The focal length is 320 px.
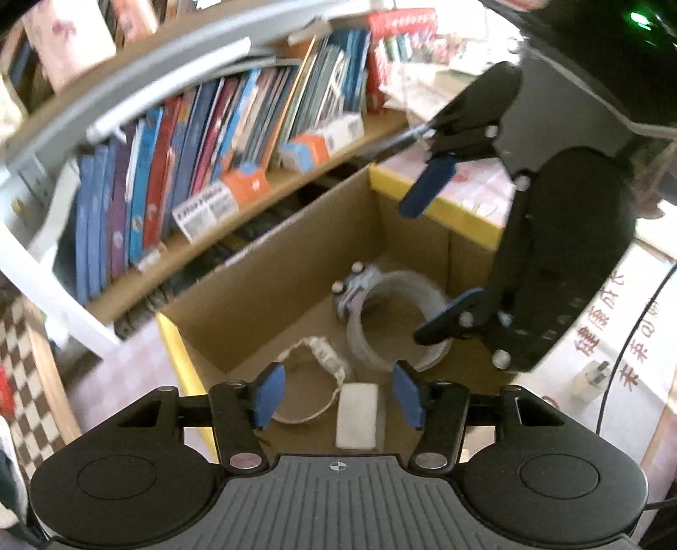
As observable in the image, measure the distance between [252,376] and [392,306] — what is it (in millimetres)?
158

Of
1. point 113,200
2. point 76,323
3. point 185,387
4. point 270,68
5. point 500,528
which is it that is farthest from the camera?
point 270,68

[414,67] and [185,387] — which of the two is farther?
[414,67]

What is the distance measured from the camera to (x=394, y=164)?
0.483m

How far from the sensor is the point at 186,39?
0.978 ft

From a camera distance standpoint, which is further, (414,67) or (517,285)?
(414,67)

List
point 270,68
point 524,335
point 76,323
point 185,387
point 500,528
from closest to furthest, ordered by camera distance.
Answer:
point 500,528, point 524,335, point 185,387, point 76,323, point 270,68

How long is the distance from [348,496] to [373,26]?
0.663 metres

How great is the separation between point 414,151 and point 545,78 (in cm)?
44.0

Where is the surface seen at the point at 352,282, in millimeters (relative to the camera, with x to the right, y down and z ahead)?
(12, -9, 295)

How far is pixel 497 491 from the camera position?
0.046 metres

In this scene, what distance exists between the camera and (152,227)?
1.340 ft

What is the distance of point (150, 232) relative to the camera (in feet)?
1.344

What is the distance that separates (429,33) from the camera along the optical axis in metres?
0.487

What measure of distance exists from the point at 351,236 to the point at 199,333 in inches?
6.77

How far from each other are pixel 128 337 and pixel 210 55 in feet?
1.289

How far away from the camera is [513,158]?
113 millimetres

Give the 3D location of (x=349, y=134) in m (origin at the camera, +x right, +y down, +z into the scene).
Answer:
(0.015, -0.257, 0.472)

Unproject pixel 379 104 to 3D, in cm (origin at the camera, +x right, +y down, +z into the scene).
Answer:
(7.4, -35.3, 51.7)

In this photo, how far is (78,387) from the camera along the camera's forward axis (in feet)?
1.136

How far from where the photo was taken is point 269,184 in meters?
0.457

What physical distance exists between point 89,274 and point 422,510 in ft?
1.708
